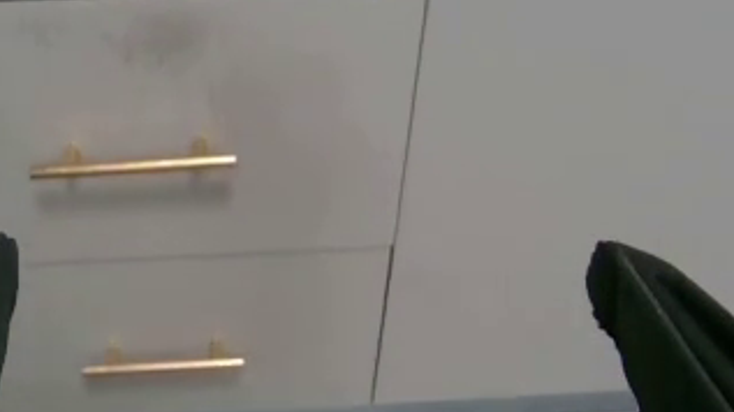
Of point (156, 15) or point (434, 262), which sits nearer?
point (156, 15)

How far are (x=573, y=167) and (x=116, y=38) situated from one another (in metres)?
0.37

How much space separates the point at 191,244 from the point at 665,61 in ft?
1.24

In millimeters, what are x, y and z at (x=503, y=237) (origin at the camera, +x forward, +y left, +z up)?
(674, -114, -28)

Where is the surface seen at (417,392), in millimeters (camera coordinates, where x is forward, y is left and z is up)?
(799, -52, -197)

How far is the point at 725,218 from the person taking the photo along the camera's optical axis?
708 mm

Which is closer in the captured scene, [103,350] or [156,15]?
[156,15]

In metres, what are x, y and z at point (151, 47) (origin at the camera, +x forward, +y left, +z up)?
(0.494, 0.142, 0.104)

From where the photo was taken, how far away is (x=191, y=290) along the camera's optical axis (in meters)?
0.64

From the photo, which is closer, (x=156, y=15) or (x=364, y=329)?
(x=156, y=15)

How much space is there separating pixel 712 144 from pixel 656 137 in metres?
0.05

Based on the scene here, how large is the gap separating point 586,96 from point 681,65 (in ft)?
0.23

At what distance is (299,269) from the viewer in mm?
650

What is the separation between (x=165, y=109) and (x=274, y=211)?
12.6 centimetres

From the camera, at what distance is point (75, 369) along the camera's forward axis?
0.68 metres

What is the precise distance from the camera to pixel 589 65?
579mm

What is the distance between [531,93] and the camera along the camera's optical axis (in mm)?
583

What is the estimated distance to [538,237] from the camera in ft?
2.24

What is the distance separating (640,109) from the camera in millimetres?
612

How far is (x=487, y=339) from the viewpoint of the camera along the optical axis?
762 mm

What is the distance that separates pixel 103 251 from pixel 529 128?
34.7 cm
